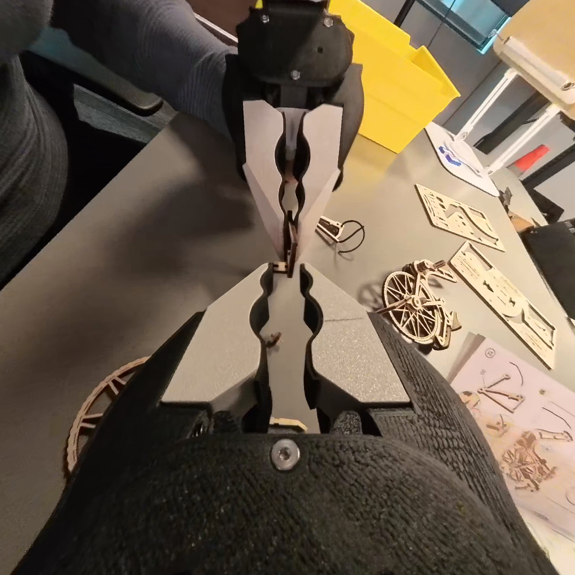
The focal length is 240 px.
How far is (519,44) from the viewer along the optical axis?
43.5cm

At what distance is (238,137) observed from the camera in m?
0.15

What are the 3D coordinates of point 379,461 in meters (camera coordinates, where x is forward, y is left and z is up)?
(0.049, -0.019, -0.035)

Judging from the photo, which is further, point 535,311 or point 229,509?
point 535,311

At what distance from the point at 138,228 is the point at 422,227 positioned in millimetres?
331

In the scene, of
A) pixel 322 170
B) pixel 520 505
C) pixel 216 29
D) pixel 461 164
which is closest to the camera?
pixel 322 170

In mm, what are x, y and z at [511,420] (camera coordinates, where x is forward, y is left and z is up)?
(164, -153, -91)

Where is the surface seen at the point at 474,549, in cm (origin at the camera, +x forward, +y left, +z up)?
(3.9, -3.0, -4.2)

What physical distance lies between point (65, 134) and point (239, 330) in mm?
326

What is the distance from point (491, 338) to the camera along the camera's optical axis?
26.6 centimetres

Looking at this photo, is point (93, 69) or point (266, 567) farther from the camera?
point (93, 69)

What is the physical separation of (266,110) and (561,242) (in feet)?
2.18

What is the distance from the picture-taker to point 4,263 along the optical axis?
0.612ft

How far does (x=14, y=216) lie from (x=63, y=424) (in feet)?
0.58

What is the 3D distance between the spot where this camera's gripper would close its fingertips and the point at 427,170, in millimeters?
432

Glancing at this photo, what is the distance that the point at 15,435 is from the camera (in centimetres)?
10.1

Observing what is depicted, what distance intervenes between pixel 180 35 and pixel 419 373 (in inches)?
13.16

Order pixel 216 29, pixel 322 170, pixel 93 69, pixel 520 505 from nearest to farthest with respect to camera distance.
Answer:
pixel 322 170
pixel 520 505
pixel 93 69
pixel 216 29

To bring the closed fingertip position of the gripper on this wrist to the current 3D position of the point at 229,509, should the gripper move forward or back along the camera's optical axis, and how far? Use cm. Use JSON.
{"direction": "back", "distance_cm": 11.0}

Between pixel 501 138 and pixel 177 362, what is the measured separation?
6.352 feet

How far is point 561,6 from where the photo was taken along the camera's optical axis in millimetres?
420

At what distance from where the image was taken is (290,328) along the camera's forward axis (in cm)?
17.6

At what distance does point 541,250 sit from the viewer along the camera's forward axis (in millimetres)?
504

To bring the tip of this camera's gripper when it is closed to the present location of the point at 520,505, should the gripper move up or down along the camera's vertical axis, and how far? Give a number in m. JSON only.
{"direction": "down", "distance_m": 0.175}

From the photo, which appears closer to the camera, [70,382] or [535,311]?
[70,382]

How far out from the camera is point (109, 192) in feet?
0.56

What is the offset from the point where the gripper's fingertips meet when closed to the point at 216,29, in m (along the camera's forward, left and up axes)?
(1.807, 0.580, 2.086)
